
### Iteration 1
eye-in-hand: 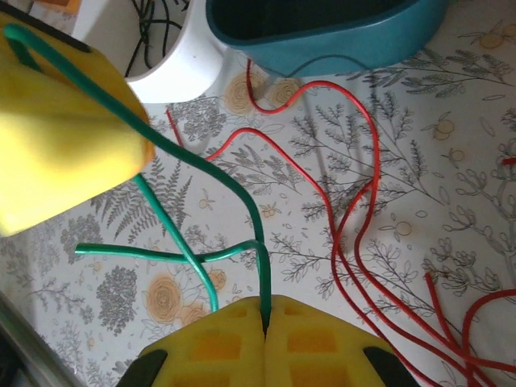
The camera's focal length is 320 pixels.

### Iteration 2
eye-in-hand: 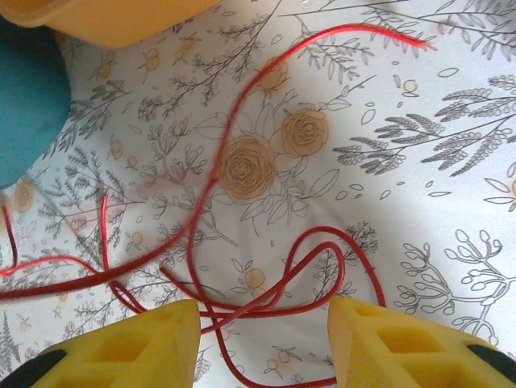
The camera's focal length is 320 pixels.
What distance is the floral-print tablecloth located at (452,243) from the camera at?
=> The camera is separated from the floral-print tablecloth located at (452,243) by 14.4 cm.
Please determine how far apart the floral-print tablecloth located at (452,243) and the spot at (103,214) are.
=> distance from the floral-print tablecloth located at (452,243) to the spot at (103,214) is roughly 22.8 cm
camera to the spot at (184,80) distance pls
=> Seen from the camera, the spot at (184,80) lies at a depth of 20.7 cm.
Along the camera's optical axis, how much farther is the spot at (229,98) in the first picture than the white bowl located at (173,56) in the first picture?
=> The spot at (229,98) in the first picture sits deeper in the scene than the white bowl located at (173,56) in the first picture, by 4.9 cm.
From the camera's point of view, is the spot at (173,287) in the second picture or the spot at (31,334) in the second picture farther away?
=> Of the two, the spot at (31,334) in the second picture and the spot at (173,287) in the second picture, the farther is the spot at (31,334) in the second picture.

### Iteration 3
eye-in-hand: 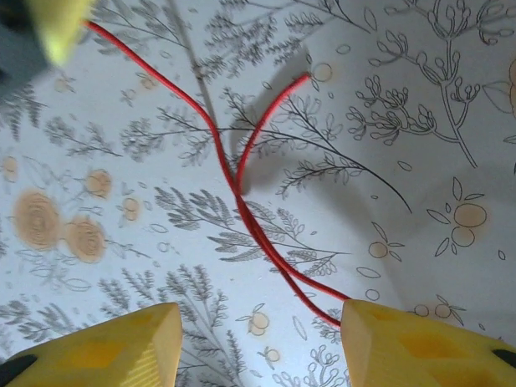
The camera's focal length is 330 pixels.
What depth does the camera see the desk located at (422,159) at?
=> The desk located at (422,159) appears at a camera distance of 14.8 cm.

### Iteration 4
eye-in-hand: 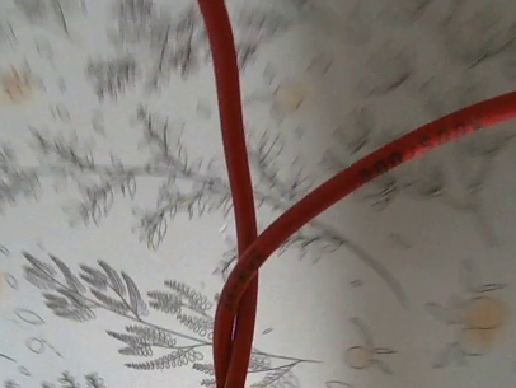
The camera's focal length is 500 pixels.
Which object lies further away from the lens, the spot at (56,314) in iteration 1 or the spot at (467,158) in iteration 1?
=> Of the spot at (56,314) in iteration 1 and the spot at (467,158) in iteration 1, the one sitting further away is the spot at (56,314) in iteration 1.
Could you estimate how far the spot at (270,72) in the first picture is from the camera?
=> The camera is separated from the spot at (270,72) in the first picture by 24.7 cm.
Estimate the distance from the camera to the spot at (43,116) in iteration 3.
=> The camera is separated from the spot at (43,116) in iteration 3 by 20.6 cm.
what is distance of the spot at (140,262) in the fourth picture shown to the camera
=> From where the picture was taken, the spot at (140,262) in the fourth picture shown is about 17.2 cm away.
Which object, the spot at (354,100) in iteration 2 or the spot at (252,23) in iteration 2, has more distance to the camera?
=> Between the spot at (354,100) in iteration 2 and the spot at (252,23) in iteration 2, the greater distance from the camera belongs to the spot at (252,23) in iteration 2.
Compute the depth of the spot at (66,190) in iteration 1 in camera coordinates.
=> Measured from the camera, the spot at (66,190) in iteration 1 is 7.5 cm away.
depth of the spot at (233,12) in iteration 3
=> The camera depth at the spot at (233,12) in iteration 3 is 16.6 cm.
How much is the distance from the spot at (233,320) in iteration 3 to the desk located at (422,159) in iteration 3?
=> Taking depth into account, the spot at (233,320) in iteration 3 and the desk located at (422,159) in iteration 3 are 12.8 cm apart.
